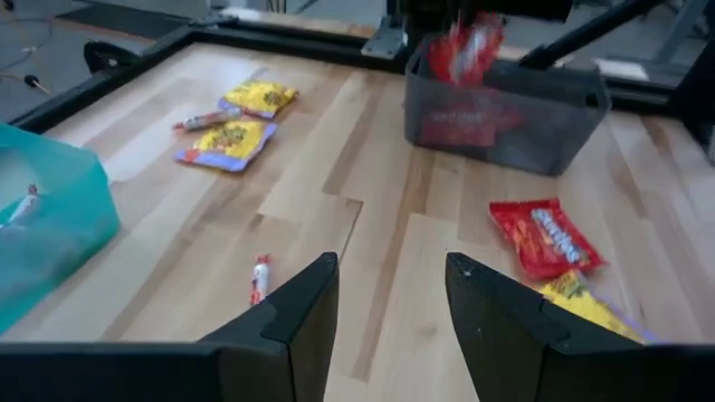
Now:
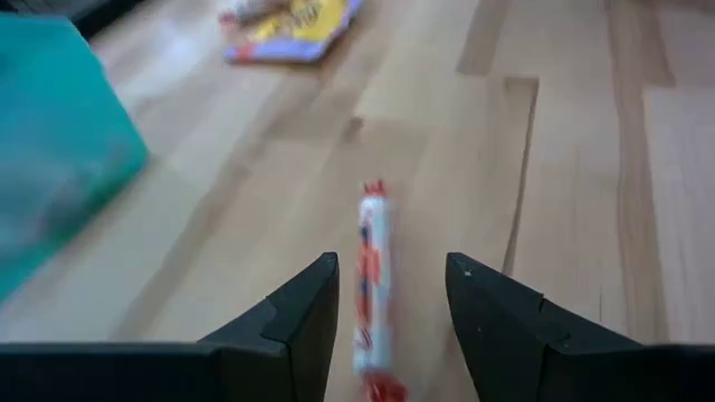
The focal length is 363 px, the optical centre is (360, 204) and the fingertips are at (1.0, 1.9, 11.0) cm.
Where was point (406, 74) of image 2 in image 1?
[292, 188]
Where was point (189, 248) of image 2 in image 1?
[150, 289]
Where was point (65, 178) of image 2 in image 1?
[71, 239]
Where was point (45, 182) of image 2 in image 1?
[58, 241]
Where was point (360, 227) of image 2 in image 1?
[252, 279]
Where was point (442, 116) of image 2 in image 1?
[308, 219]
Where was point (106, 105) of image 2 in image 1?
[103, 196]
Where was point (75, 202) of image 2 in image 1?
[73, 256]
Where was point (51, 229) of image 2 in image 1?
[57, 273]
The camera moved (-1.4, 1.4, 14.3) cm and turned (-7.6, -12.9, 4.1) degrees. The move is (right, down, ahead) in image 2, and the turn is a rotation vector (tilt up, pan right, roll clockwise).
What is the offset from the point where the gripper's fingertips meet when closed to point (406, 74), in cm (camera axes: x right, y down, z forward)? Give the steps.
Match in image 1: (292, 188)
Lens distortion: small
Without the rotation = (292, 188) rotated by (7.6, 12.9, -4.1) degrees = (372, 142)
Parallax in y = 142 - 74 = 68 px
Pixels from centre = 142 - 204 = -62 px
Depth = (focal length * move down - pixels from centre * move ahead) / parallax = (363 * 1.4 - (-62) * 14.3) / 68 = (508.2 - (-886.6)) / 68 = 1394.8 / 68 = 20.5 cm
Right of the camera = (x - centre x) * depth / focal length = (406 - 360) * 20.5 / 363 = 2.6 cm
Down from the camera = (y - centre y) * depth / focal length = (74 - 204) * 20.5 / 363 = -7.3 cm
From the fingertips = (right, down, depth) - fingertips = (2.6, -7.3, 20.5) - (1.0, 1.9, 11.0) = (1.6, -9.2, 9.5) cm
Is that point where the fingertips would close? no
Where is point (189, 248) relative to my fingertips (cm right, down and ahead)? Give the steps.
Match in image 1: (150, 289)
Lens distortion: small
Without the rotation = (150, 289) rotated by (7.6, 12.9, -4.1) degrees = (255, 244)
Parallax in x = 255 - 189 = 66 px
Pixels from centre = 255 - 360 = -105 px
Depth = (focal length * move right - pixels from centre * move ahead) / parallax = (363 * (-1.4) - (-105) * 14.3) / 66 = (-508.2 - (-1501.5)) / 66 = 993.3 / 66 = 15.0 cm
Right of the camera = (x - centre x) * depth / focal length = (189 - 360) * 15.0 / 363 = -7.1 cm
Down from the camera = (y - centre y) * depth / focal length = (248 - 204) * 15.0 / 363 = 1.8 cm
From the fingertips = (right, down, depth) - fingertips = (-7.1, 1.8, 15.0) - (1.0, 1.9, 11.0) = (-8.1, -0.1, 4.0) cm
Is that point where the fingertips would close? no
